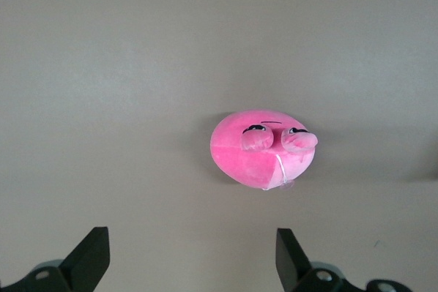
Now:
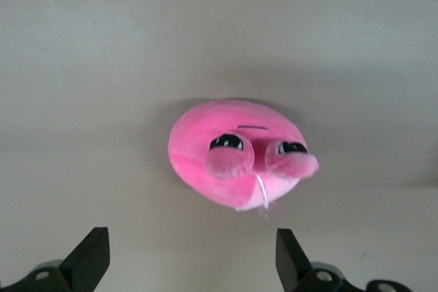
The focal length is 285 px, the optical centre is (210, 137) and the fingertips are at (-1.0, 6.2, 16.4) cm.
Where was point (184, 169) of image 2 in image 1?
[223, 157]
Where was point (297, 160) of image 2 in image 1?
[302, 136]
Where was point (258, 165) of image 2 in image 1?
[276, 146]
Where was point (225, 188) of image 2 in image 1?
[254, 167]
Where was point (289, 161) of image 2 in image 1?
[297, 136]
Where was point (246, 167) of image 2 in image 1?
[268, 141]
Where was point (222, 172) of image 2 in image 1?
[252, 144]
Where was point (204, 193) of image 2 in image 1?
[238, 176]
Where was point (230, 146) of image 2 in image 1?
[257, 129]
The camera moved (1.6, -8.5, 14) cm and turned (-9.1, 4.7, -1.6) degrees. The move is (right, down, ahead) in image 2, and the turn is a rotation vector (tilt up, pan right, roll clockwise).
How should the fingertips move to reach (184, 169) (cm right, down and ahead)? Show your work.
Same point in image 1: (223, 157)
Lens distortion: small
Corrected for the turn = (223, 157) rotated by (9.1, -4.7, 1.6) degrees = (200, 112)
Disparity in y = 112 - 169 = -57 px
Pixels from centre = 112 - 137 = -25 px
Depth = (focal length × move down - pixels from centre × move ahead) / disparity = (285 × (-8.5) - (-25) × 14) / (-57) = (-2422.5 - (-350)) / (-57) = -2072.5 / (-57) = 36.4 cm
Right of the camera = (x - centre x) × depth / focal length = (184 - 210) × 36.4 / 285 = -3.3 cm
Down from the camera = (y - centre y) × depth / focal length = (169 - 137) × 36.4 / 285 = 4.1 cm
Offset = (right, down, depth) - fingertips = (-3.3, 4.1, 36.4) - (-1.0, 6.2, 16.4) = (-2.3, -2.1, 20.0) cm
Would the fingertips close on that exact spot? no
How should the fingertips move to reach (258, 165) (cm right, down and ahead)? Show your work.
Same point in image 1: (276, 146)
Lens distortion: small
Corrected for the turn = (276, 146) rotated by (9.1, -4.7, 1.6) degrees = (252, 102)
Disparity in y = 102 - 165 = -63 px
Pixels from centre = 102 - 137 = -35 px
Depth = (focal length × move down - pixels from centre × move ahead) / disparity = (285 × (-8.5) - (-35) × 14) / (-63) = (-2422.5 - (-490)) / (-63) = -1932.5 / (-63) = 30.7 cm
Right of the camera = (x - centre x) × depth / focal length = (258 - 210) × 30.7 / 285 = 5.2 cm
Down from the camera = (y - centre y) × depth / focal length = (165 - 137) × 30.7 / 285 = 3.0 cm
Offset = (right, down, depth) - fingertips = (5.2, 3.0, 30.7) - (-1.0, 6.2, 16.4) = (6.2, -3.2, 14.3) cm
Would the fingertips close on that exact spot? no
